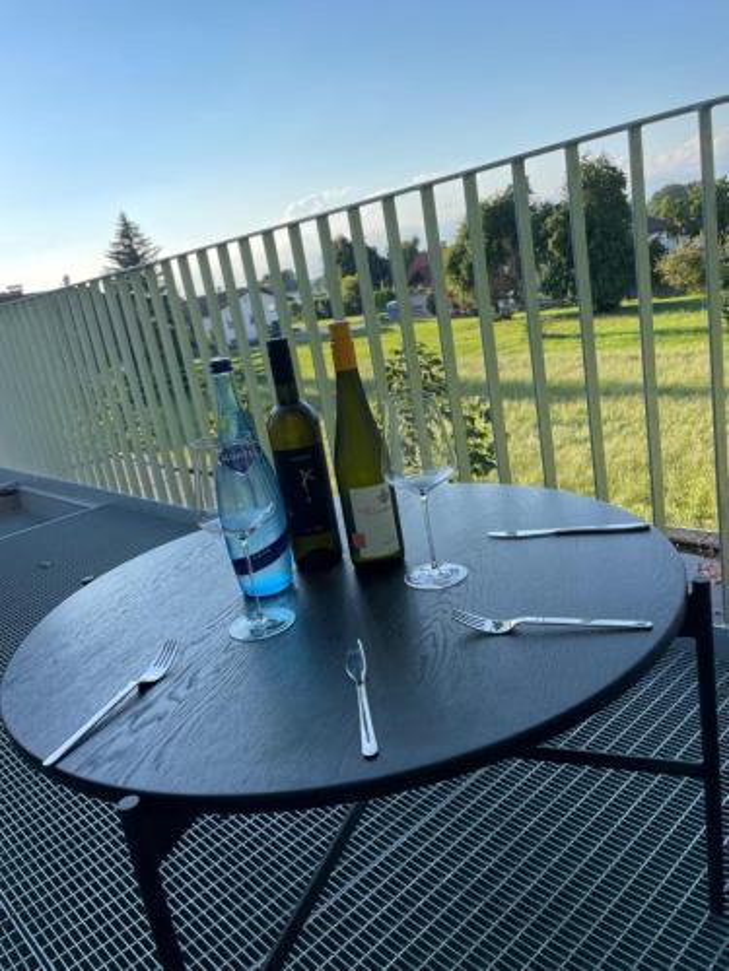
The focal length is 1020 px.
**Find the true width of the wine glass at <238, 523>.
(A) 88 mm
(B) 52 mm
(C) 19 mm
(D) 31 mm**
(A) 88 mm

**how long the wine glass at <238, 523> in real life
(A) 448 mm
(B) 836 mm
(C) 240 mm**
(C) 240 mm

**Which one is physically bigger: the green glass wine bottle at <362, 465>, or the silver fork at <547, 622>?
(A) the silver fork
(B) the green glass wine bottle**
(B) the green glass wine bottle

